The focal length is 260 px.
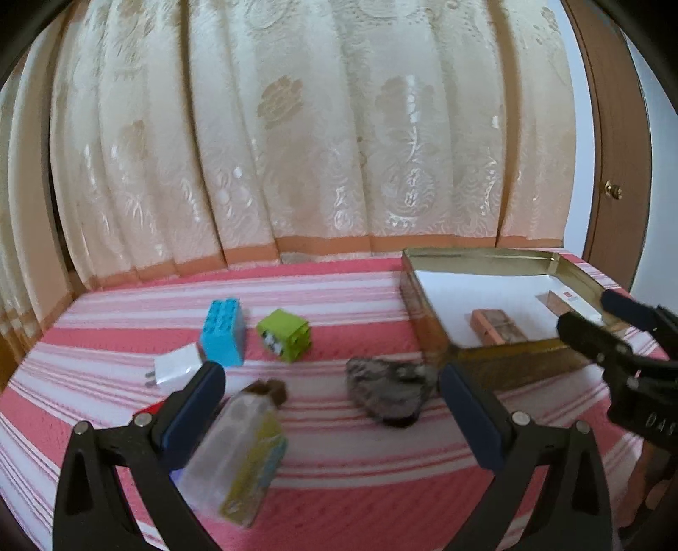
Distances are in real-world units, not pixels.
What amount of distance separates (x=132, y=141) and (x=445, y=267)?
1.787 feet

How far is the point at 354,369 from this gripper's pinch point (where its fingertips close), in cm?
6.0

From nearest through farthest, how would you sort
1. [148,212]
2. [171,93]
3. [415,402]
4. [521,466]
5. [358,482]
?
[521,466], [358,482], [415,402], [171,93], [148,212]

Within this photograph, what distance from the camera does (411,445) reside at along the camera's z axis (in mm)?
150

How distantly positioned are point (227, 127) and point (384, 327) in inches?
13.07

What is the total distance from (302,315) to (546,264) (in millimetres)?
397

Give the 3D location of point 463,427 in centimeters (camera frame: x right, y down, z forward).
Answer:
(4.9, 5.1, 7.8)

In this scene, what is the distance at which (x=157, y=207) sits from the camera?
34.2 cm

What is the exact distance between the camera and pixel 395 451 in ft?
0.482

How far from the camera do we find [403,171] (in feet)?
1.204

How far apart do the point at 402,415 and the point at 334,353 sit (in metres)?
0.097

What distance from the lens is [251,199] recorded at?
0.358 meters

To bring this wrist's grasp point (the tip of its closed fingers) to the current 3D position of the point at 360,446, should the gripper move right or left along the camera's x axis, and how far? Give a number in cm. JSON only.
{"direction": "right", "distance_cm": 2.0}

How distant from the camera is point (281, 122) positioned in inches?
12.78

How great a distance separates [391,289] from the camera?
13.32 inches

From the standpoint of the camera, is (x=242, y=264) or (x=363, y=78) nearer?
(x=363, y=78)

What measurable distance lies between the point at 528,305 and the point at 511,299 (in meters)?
0.026

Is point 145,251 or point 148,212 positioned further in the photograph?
point 145,251

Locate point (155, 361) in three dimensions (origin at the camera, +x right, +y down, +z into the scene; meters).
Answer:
(-0.165, 0.067, 0.195)

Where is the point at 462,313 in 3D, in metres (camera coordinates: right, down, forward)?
(0.149, 0.027, 0.270)

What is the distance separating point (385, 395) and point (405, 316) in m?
0.142

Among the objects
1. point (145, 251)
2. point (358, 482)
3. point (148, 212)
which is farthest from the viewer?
point (145, 251)

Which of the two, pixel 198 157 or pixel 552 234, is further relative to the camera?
pixel 552 234

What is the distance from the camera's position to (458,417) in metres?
0.083

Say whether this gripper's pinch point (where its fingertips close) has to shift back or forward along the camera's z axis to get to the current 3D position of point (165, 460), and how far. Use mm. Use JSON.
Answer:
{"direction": "back", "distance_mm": 77}

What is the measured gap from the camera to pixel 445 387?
98 millimetres

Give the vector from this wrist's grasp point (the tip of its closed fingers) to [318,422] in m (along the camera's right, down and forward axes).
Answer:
(-0.010, 0.063, 0.043)
